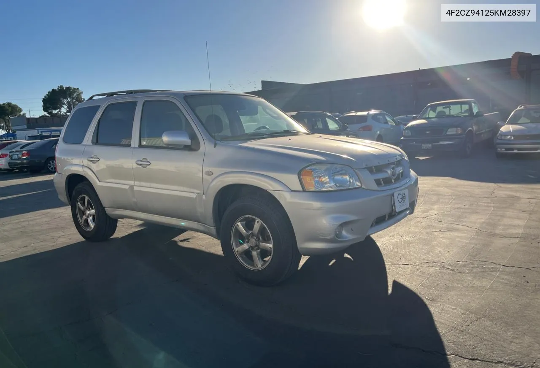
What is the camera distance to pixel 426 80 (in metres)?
31.9

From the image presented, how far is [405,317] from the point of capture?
328cm

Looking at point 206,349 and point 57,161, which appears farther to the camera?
point 57,161

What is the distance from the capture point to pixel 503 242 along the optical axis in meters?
4.88

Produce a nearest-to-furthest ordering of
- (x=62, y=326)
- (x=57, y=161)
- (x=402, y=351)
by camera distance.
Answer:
(x=402, y=351) → (x=62, y=326) → (x=57, y=161)

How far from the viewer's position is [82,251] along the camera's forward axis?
18.1 ft

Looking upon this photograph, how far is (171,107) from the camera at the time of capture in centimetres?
482

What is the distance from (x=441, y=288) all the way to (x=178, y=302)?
2299 millimetres

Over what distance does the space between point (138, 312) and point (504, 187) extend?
23.1 feet

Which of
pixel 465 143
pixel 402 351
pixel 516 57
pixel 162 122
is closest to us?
pixel 402 351

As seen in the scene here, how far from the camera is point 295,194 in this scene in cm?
366

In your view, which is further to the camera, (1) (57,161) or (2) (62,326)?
(1) (57,161)

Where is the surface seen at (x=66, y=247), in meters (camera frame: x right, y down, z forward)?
(-2.71, 0.85, 5.76)

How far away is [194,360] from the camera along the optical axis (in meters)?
2.86

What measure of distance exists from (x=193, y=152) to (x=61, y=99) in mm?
83271

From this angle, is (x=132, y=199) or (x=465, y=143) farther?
(x=465, y=143)

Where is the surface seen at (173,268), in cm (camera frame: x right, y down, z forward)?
(-105, 91, 471)

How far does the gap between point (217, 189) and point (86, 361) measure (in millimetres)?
1842

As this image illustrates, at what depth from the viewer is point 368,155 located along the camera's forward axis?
13.4ft

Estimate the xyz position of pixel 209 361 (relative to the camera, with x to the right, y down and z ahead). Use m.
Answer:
(-0.39, 1.16, 2.85)

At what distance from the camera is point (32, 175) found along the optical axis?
1688cm

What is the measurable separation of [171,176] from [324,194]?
1.79 meters

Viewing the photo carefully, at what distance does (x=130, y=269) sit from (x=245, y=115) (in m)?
2.17
